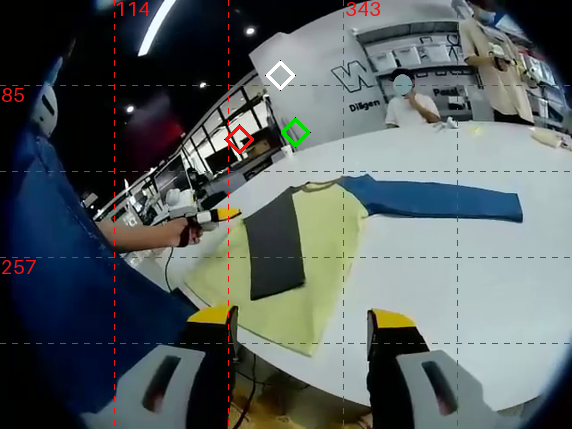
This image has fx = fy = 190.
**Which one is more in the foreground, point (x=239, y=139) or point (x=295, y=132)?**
Point (x=295, y=132).

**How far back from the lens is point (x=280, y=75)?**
2.34 meters.

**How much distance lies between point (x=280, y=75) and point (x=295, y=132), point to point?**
1.03 meters.

